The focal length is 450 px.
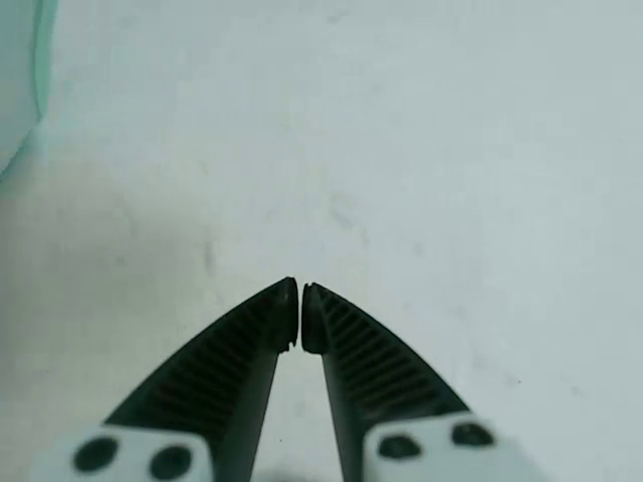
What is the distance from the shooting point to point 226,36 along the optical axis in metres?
0.255

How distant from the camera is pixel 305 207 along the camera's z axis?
23.5cm

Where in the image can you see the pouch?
(15, 70)

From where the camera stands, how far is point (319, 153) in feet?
0.798

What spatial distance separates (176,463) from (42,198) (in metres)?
0.203

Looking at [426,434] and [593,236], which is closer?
[426,434]

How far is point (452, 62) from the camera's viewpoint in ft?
0.861

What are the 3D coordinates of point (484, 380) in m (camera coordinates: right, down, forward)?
(0.073, 0.066, 0.218)

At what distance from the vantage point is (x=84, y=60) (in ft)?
0.807

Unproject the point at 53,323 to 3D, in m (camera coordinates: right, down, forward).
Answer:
(-0.130, 0.039, 0.213)

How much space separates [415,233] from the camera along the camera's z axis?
23.5 centimetres

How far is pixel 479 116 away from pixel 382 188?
0.234 ft

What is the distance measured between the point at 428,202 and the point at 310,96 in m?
0.087

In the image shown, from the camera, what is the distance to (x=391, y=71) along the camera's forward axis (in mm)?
258

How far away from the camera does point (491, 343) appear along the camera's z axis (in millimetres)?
223

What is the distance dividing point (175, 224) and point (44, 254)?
0.063 meters

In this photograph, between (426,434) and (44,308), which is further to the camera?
(44,308)
